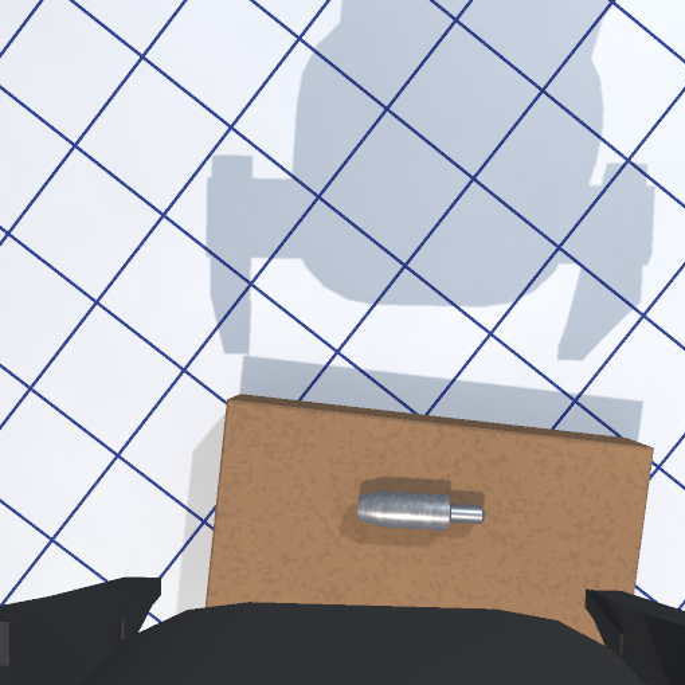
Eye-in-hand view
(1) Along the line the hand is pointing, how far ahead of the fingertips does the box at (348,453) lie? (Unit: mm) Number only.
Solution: 67
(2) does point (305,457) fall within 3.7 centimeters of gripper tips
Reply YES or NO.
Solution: NO
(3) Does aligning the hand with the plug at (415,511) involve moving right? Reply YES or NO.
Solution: YES
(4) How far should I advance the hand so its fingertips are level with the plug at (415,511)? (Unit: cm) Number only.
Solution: 5.6
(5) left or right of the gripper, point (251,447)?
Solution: left
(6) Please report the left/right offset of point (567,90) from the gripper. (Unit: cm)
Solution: right 6.5
